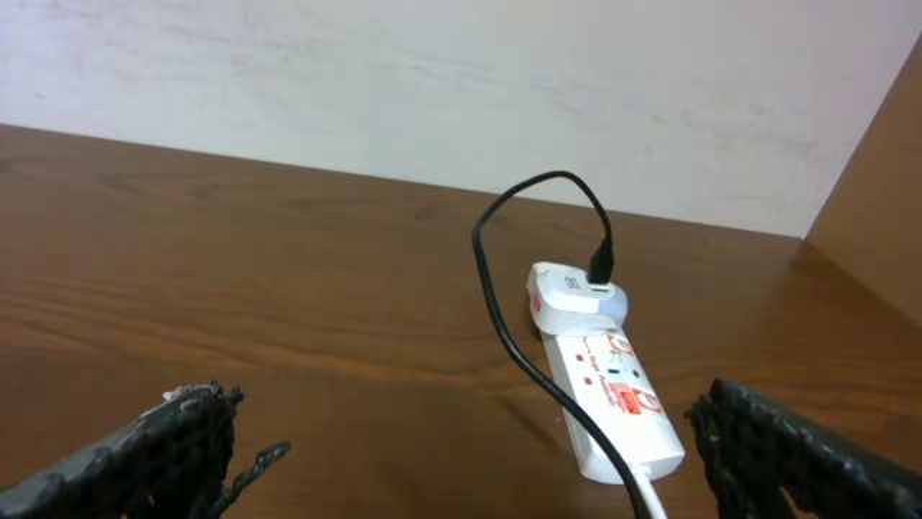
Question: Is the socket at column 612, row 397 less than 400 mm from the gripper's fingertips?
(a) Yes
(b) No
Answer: (a) Yes

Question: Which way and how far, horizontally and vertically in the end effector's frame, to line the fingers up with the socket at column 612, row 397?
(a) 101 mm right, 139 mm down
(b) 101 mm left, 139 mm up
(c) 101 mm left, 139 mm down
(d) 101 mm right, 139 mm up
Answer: (a) 101 mm right, 139 mm down

